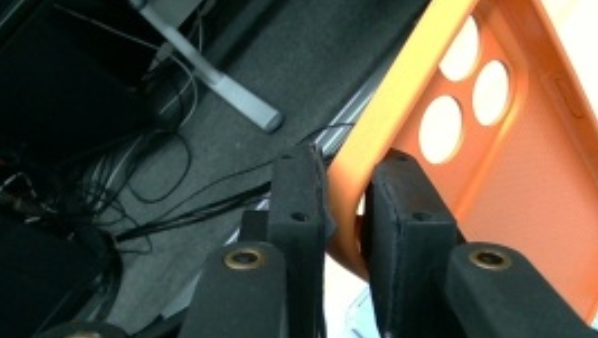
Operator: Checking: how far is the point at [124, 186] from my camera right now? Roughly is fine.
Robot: About 169 centimetres
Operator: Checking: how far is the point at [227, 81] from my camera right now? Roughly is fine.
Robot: About 163 centimetres
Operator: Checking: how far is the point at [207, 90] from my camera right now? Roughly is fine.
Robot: About 172 centimetres
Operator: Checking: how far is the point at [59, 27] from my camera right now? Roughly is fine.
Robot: About 142 centimetres
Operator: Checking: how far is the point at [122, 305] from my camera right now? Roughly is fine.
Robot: About 141 centimetres
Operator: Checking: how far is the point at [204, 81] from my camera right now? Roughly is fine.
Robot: About 170 centimetres
